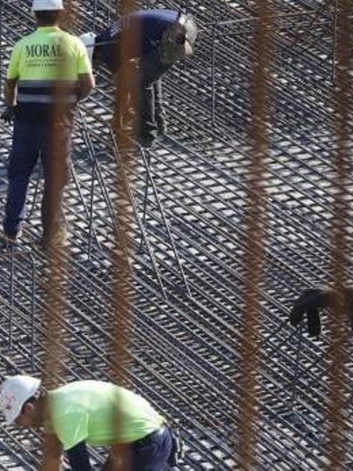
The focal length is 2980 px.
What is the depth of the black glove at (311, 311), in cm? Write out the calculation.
Endpoints: (327, 287), (309, 335)
Physical size ~ 24.4 cm
Size in the image = sqrt((327 - 309)**2 + (335 - 287)**2) = 51 px
Depth = focal length * physical size / size in the image = 2980 * 24.4 / 51 = 1425.7 cm
